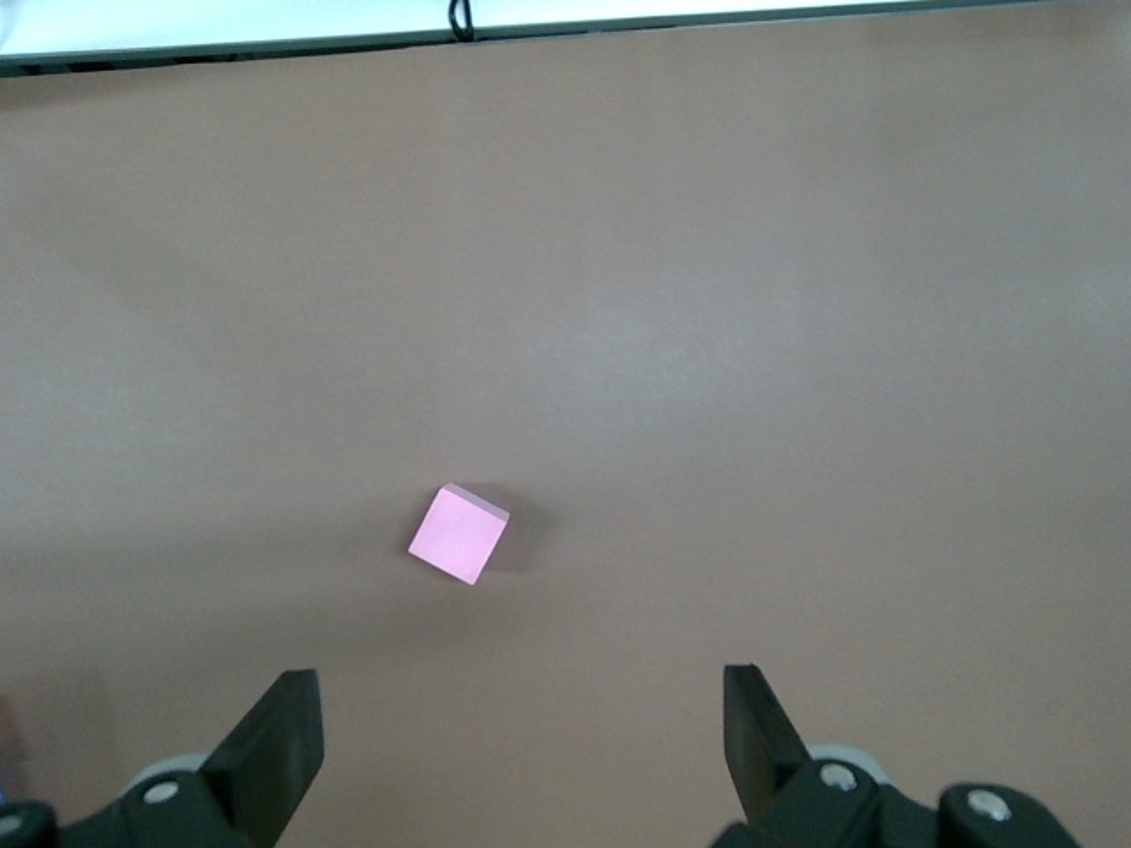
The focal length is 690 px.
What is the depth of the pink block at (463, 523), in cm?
56.8
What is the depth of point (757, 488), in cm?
63.5
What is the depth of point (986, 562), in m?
0.643
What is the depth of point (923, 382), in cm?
63.8
